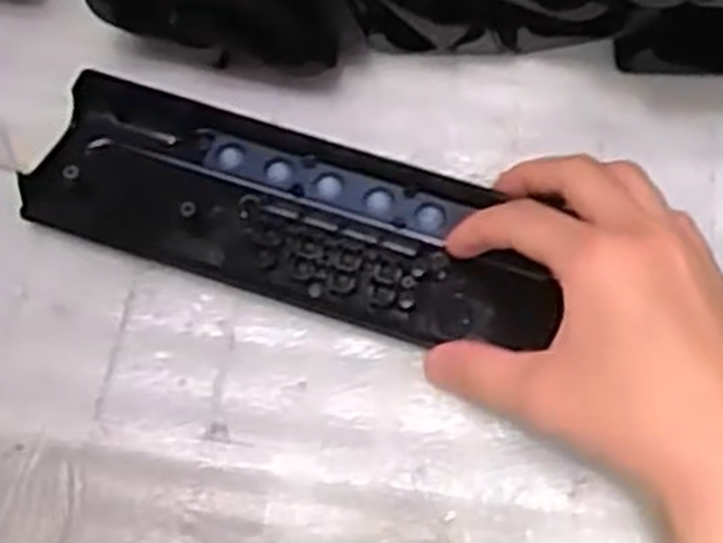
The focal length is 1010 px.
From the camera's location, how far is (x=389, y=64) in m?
0.445

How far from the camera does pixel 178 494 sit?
0.366m

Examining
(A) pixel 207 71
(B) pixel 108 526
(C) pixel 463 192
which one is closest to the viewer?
(B) pixel 108 526

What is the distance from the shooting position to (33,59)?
45.1 cm

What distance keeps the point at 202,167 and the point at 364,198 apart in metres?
0.069

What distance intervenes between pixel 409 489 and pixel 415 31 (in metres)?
0.187

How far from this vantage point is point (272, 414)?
38.0 centimetres

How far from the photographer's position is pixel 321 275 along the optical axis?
397 mm

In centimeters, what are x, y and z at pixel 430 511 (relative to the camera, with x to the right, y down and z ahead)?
(2.5, 8.6, 36.1)

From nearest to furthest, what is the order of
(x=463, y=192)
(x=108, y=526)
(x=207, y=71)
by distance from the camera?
1. (x=108, y=526)
2. (x=463, y=192)
3. (x=207, y=71)

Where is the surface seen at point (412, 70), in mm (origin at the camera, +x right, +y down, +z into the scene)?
(23, -89, 445)

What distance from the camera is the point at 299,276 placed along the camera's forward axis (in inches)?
15.62

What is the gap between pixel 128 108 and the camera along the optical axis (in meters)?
0.422

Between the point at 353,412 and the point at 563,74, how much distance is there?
179 mm

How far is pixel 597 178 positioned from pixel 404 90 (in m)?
0.109

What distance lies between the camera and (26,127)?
43.3 cm

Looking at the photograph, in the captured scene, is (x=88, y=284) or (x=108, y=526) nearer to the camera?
(x=108, y=526)

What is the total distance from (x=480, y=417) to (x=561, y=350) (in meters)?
0.055

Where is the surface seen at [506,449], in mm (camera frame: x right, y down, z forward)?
(54, 66, 371)

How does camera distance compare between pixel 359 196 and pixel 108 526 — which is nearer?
pixel 108 526

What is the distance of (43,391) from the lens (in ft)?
1.264

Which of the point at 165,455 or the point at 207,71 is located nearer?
the point at 165,455

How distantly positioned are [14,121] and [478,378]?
0.229m
